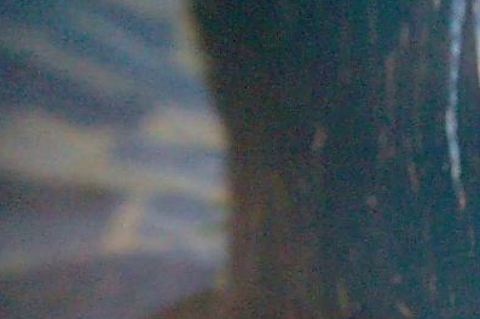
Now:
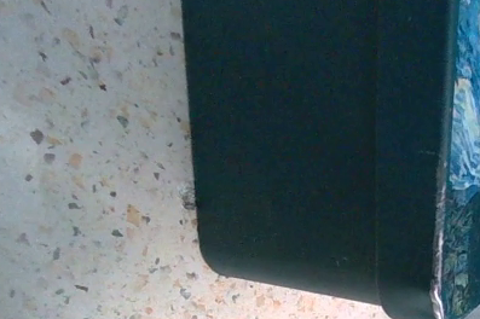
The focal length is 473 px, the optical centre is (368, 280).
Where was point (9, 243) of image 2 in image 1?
out of view
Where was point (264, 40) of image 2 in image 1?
out of view
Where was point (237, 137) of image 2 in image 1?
out of view
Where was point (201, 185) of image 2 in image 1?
out of view
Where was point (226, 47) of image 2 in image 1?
out of view
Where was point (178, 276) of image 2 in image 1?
out of view
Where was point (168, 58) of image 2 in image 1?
out of view
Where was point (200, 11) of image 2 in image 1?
out of view
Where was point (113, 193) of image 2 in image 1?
out of view
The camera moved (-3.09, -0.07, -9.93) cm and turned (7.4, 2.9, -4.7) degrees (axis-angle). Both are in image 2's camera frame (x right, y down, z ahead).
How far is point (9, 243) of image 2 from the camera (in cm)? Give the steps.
Same point in image 1: out of view, so can't triangulate
Depth ≈ 9.3 cm
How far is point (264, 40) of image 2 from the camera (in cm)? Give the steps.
Same point in image 1: out of view, so can't triangulate
Depth ≈ 10.8 cm
